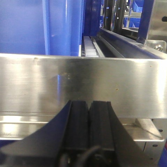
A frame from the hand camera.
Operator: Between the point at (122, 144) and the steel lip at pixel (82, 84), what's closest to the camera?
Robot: point at (122, 144)
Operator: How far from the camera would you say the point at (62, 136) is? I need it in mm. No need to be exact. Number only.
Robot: 76
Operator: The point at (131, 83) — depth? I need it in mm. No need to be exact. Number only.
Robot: 188
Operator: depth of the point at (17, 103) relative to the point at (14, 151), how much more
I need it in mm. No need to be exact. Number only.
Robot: 129
